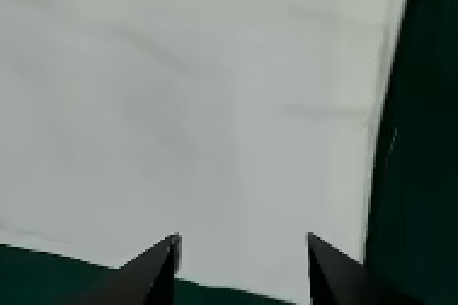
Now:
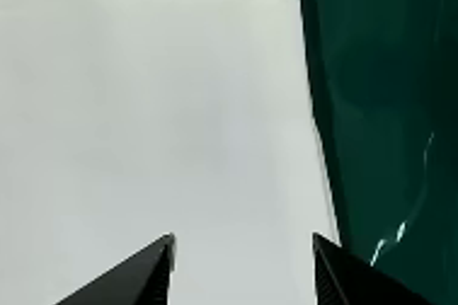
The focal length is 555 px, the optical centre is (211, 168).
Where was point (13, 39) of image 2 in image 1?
out of view
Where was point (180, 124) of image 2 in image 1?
out of view
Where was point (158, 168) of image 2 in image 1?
[201, 17]
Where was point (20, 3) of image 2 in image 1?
out of view
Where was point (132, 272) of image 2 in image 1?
on the gripper
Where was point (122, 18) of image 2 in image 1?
out of view
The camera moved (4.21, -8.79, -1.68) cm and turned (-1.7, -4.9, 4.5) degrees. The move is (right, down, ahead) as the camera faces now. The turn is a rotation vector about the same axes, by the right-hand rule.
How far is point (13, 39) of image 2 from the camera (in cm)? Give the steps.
In image 1: out of view, so can't triangulate
Depth ≈ 30.2 cm
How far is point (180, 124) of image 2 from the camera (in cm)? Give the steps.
In image 1: out of view, so can't triangulate
Depth ≈ 29.1 cm
